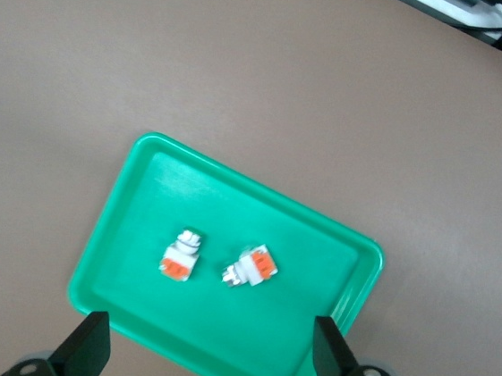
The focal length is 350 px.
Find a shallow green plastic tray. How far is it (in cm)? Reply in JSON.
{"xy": [243, 337], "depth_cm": 45.7}
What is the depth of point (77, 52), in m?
0.43
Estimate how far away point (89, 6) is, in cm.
43.0
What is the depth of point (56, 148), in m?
0.45
